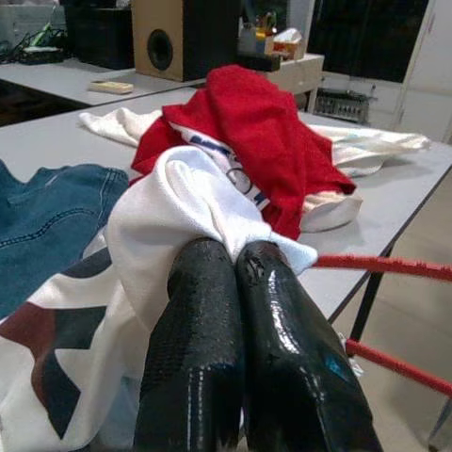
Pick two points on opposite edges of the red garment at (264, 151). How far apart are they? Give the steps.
Real size ≈ 29.1 cm
Edge pixels: (163, 107), (354, 190)
Apparent size = √((354 - 163)² + (190 - 107)²) = 208 px
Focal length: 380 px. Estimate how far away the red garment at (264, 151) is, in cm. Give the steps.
Distance = focal length × real size / apparent size = 380 × 29.1 / 208 = 53.2 cm
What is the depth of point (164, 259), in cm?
9.6
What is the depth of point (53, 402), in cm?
16.4
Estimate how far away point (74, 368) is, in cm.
15.3
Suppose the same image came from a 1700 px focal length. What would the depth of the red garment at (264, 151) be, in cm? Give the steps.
Distance = focal length × real size / apparent size = 1700 × 29.1 / 208 = 237.8 cm
